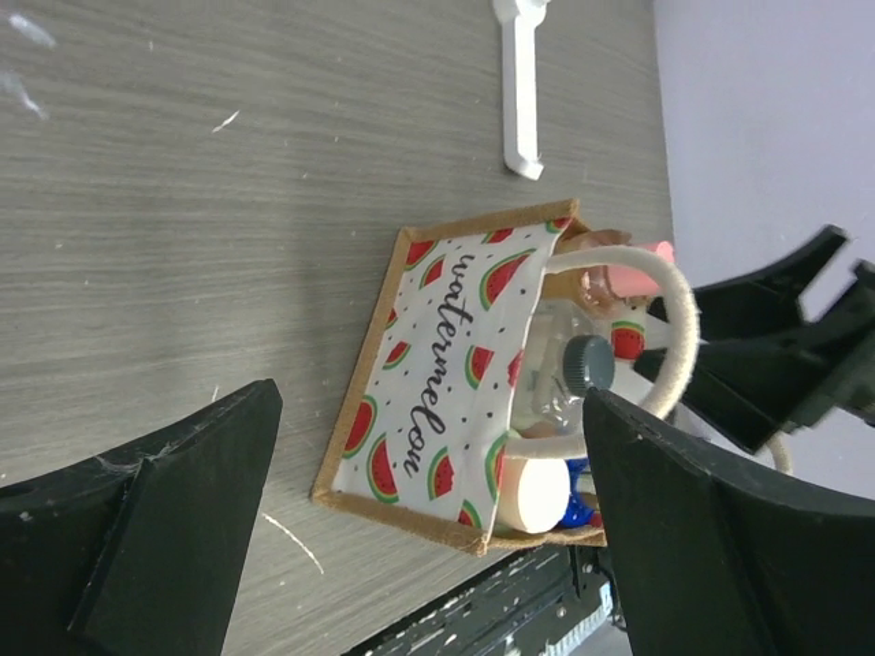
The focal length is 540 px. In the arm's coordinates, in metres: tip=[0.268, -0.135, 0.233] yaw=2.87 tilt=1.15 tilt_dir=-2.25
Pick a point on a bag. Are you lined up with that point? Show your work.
Bag: at (420, 444)
Going straight down, the gripper lands at: (175, 387)
Offset right in the picture: about 0.115 m
Offset up in the picture: about -0.032 m
Picture right, in the arm's axes = (cos(yaw), sin(yaw)) = (cos(2.87), sin(2.87)) = (-0.963, 0.268)
Picture up, in the arm's axes = (-sin(yaw), cos(yaw)) = (-0.268, -0.963)
Move = offset right * picture right + offset up * picture up = 0.115 * (-0.963, 0.268) + (-0.032) * (-0.268, -0.963) = (-0.102, 0.062) m
Goal = tip + move = (0.268, -0.135) + (-0.102, 0.062) = (0.166, -0.073) m
Distance to move = sqrt((-0.102)^2 + 0.062^2) = 0.119 m
Lined up (within 0.02 m)? 0.119 >= 0.02, so no
